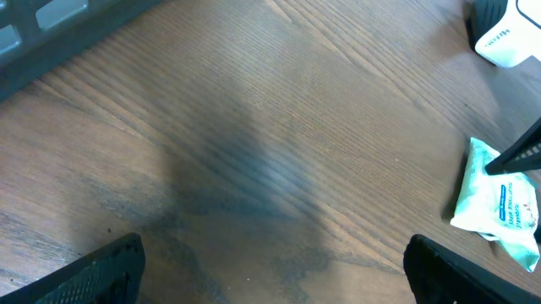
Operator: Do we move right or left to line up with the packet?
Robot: right
